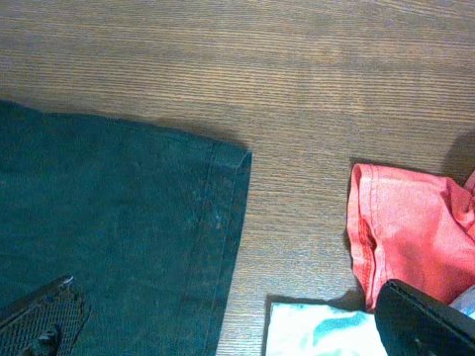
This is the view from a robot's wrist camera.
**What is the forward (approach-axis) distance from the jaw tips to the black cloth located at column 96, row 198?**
About 14.6cm.

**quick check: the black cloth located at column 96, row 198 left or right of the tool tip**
Left.

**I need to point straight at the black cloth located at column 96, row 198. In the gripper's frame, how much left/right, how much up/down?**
Left by 10.3cm, down by 4.7cm.

